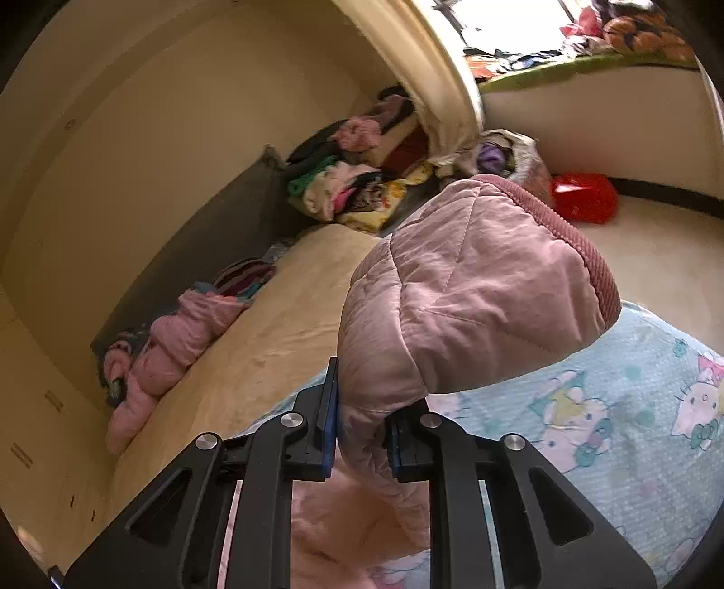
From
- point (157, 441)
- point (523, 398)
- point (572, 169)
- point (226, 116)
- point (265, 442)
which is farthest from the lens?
point (226, 116)

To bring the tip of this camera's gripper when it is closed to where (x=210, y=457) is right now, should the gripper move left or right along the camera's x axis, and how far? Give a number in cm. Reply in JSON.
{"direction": "left", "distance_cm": 3.9}

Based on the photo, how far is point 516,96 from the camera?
0.926 meters

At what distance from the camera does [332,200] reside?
138.7cm

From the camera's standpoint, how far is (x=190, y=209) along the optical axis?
173.8cm

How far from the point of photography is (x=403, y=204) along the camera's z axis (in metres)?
1.376

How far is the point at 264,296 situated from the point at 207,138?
1.493 meters

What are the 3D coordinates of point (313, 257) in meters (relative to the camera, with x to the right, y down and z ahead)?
(-0.195, -0.172, 1.161)

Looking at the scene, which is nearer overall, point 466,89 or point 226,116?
point 466,89

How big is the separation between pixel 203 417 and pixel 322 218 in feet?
3.761

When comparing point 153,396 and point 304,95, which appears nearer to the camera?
point 153,396

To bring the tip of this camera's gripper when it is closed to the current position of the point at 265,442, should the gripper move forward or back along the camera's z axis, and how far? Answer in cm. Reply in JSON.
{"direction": "back", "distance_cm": 6.8}

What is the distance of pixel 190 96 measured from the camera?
147.1 centimetres

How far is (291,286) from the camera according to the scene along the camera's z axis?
1063 mm

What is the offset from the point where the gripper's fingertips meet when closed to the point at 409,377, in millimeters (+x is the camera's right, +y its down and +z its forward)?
(13, -14, -54)

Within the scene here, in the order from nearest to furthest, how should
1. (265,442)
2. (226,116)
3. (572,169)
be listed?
(265,442)
(572,169)
(226,116)

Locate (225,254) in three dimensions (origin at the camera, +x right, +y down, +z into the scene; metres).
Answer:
(-0.906, -0.290, 1.710)

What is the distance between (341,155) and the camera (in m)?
1.395

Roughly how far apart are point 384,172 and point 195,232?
4.344 ft

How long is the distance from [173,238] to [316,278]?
147.5 cm

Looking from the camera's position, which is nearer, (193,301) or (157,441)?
(157,441)

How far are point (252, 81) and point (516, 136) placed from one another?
6.583 ft

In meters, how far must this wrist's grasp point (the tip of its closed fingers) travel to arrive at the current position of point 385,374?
0.054

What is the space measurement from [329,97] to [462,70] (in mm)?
1324

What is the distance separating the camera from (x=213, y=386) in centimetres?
81.9

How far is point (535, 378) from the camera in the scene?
0.829 ft

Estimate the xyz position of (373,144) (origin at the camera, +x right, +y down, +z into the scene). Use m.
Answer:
(0.071, -0.809, 1.313)
